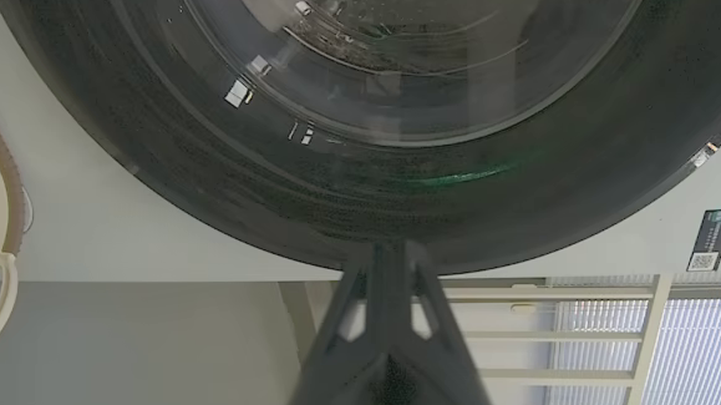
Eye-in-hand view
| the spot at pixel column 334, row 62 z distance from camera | 47.4cm |
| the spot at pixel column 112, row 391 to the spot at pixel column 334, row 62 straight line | 66.4cm |
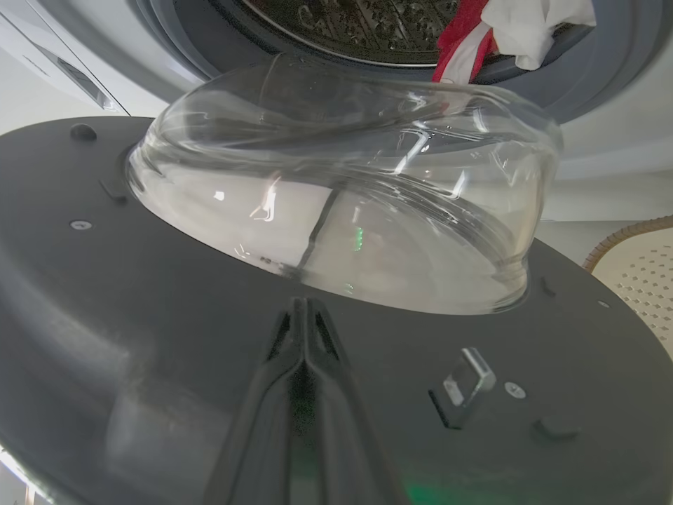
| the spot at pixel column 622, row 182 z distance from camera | 36.3cm |
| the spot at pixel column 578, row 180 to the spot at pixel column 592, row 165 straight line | 3.6cm |
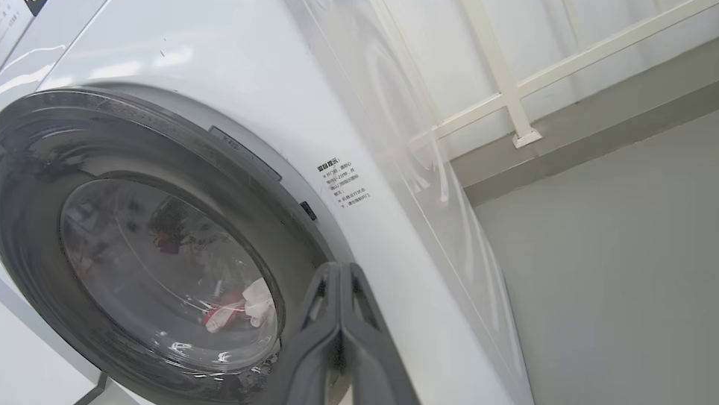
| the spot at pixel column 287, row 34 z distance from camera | 29.0cm |
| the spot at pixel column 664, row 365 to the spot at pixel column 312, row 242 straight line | 52.7cm |
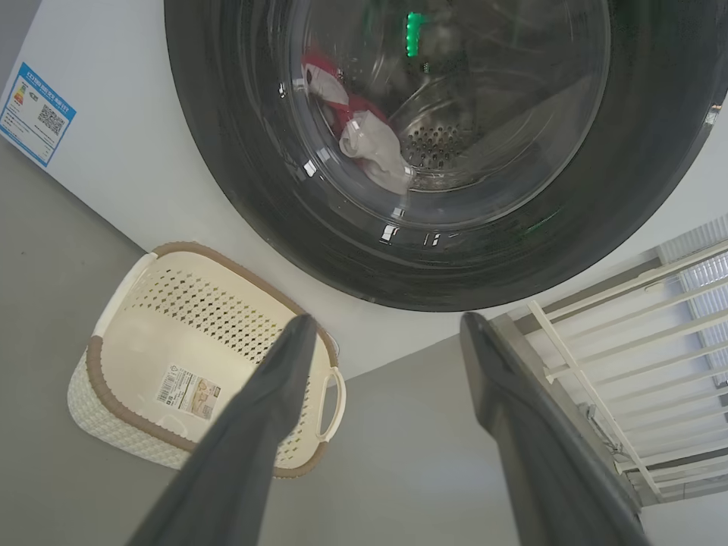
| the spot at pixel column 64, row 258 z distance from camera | 49.1cm |
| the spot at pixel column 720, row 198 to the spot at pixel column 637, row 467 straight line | 247.1cm |
